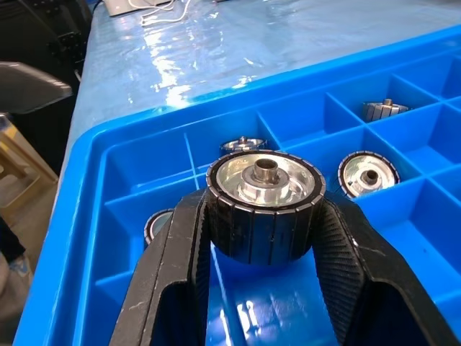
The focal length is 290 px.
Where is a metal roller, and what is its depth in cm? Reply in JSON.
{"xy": [264, 196], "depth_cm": 8.0}
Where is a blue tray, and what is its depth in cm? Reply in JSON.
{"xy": [133, 165], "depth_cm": 20.1}
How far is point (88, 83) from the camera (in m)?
0.424
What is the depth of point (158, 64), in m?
0.434
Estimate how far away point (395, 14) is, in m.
0.428
